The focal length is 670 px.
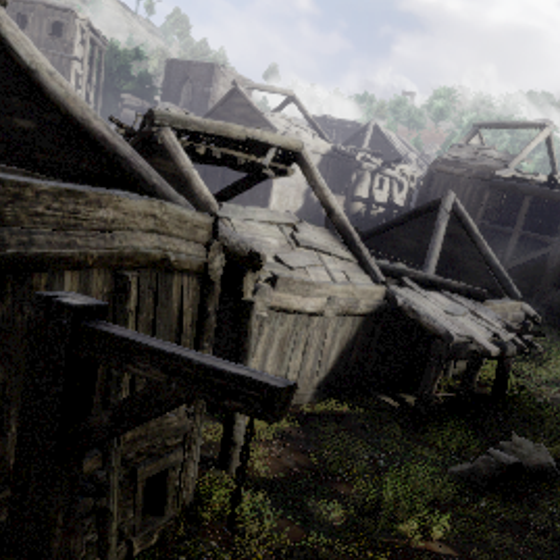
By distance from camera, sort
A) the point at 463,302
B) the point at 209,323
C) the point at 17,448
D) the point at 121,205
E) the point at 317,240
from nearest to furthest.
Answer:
the point at 17,448
the point at 121,205
the point at 209,323
the point at 317,240
the point at 463,302

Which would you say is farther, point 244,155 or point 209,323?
point 244,155

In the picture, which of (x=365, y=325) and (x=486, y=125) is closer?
(x=365, y=325)

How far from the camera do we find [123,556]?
8.88m

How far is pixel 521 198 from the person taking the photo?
38474mm

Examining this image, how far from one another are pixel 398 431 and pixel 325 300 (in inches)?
149

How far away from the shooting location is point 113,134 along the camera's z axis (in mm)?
10279

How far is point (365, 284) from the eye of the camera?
59.6 ft

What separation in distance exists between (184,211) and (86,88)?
4493 centimetres

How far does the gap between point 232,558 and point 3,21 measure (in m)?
8.91

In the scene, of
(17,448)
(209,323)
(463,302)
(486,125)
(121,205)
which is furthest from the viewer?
(486,125)

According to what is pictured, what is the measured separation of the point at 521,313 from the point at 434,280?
19.3 feet

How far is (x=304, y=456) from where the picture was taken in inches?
548

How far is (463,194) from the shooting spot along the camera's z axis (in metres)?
40.8

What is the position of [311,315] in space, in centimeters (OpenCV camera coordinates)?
(79, 96, 1674)

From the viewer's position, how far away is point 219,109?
158 feet

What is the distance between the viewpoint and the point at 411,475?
45.4 ft

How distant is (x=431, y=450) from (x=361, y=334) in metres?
4.10

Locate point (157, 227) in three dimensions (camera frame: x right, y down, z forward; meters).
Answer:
(-1.52, -0.60, 8.52)

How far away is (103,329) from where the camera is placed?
356 centimetres

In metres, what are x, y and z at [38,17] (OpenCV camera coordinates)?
(-15.66, -16.61, 46.75)

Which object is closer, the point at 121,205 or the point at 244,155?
the point at 121,205

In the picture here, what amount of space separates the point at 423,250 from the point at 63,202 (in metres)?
23.2
